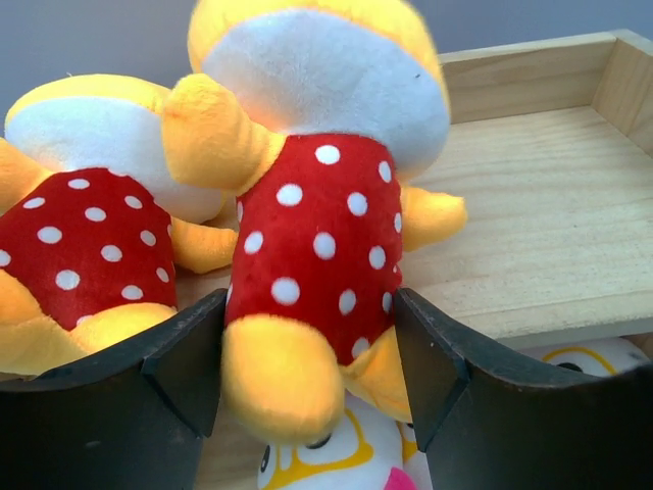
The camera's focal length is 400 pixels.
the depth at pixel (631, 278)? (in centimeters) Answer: 19.2
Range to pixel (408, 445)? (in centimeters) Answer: 27.3
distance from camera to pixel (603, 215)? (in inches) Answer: 8.8
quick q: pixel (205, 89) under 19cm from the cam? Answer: Yes
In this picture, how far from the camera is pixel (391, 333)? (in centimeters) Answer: 14.0
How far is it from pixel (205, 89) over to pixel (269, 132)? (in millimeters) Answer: 27
